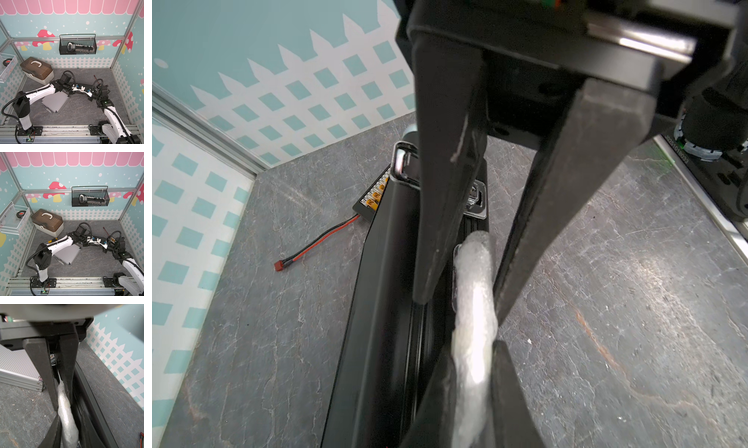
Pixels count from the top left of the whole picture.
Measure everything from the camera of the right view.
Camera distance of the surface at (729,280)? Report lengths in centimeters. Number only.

21.2

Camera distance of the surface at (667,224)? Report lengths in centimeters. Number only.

25.1

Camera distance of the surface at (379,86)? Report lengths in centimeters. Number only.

50.4

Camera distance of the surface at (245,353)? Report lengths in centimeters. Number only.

37.9

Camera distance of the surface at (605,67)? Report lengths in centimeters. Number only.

6.0

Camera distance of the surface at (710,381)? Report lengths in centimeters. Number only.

19.1

